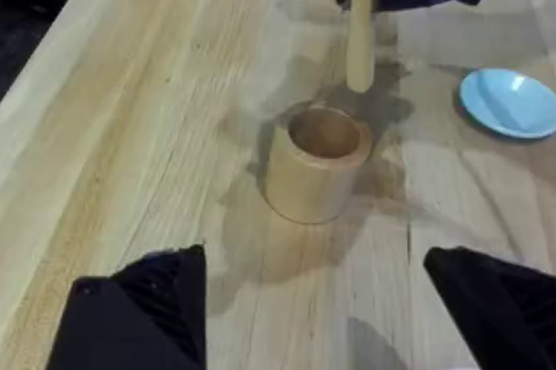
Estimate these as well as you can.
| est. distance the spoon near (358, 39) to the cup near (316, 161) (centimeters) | 7.3 |
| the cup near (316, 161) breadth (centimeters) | 5.5 |
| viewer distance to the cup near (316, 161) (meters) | 0.280 |
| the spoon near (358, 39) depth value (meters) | 0.229 |
